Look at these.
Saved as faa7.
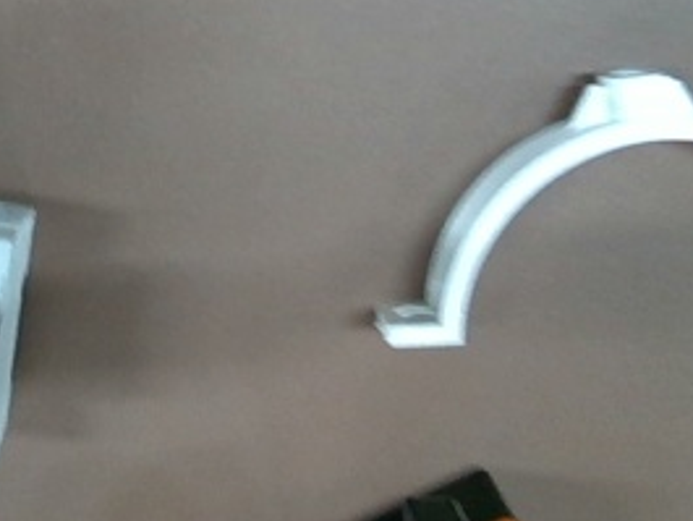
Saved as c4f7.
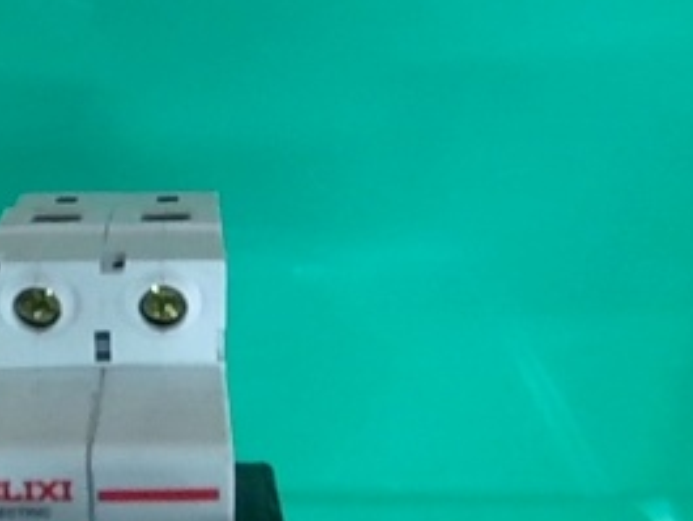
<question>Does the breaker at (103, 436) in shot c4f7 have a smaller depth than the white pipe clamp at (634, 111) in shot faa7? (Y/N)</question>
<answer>Y.</answer>
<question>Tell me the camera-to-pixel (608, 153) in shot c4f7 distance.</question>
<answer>294 mm.</answer>
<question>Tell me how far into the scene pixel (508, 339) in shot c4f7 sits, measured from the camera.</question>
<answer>322 mm.</answer>
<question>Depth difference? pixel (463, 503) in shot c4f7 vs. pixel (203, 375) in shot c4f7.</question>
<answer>205 mm.</answer>
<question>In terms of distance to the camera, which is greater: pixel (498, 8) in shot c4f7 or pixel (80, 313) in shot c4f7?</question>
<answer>Pixel (498, 8) in shot c4f7.</answer>
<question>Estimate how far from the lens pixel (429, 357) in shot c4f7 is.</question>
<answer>322 mm.</answer>
